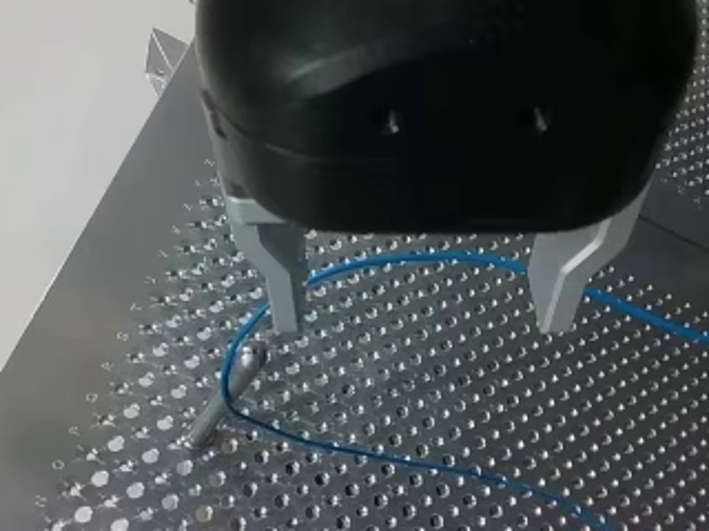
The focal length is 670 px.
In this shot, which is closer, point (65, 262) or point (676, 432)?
point (65, 262)

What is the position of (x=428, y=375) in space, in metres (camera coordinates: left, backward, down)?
(-0.052, -0.466, 0.077)

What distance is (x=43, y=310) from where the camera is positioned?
1.303 feet

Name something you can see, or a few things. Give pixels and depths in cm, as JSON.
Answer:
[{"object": "upright post", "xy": [240, 377], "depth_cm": 27.5}]

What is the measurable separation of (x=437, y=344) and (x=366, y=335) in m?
0.05

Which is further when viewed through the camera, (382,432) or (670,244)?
(670,244)

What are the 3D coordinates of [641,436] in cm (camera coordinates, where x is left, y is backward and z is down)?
(-21.9, -50.7, 13.1)

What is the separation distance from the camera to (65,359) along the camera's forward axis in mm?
390

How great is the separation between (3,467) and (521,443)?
324 mm

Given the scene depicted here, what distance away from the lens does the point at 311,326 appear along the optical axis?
0.45m

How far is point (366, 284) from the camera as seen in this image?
0.48 m

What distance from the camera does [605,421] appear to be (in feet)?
1.65

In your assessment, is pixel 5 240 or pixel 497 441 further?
pixel 497 441

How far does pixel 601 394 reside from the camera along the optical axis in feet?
1.68

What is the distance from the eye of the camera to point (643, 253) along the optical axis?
589 millimetres

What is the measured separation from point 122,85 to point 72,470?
272 mm

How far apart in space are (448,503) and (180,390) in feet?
0.61

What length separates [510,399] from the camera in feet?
1.58
